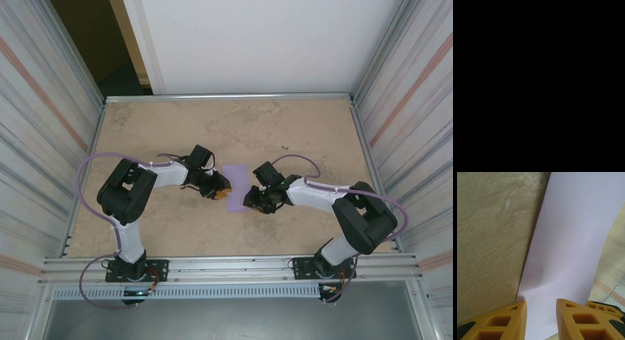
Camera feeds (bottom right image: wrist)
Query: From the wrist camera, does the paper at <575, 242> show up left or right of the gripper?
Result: Right.
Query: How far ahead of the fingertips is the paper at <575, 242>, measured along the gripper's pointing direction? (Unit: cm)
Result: Roughly 2.0 centimetres.
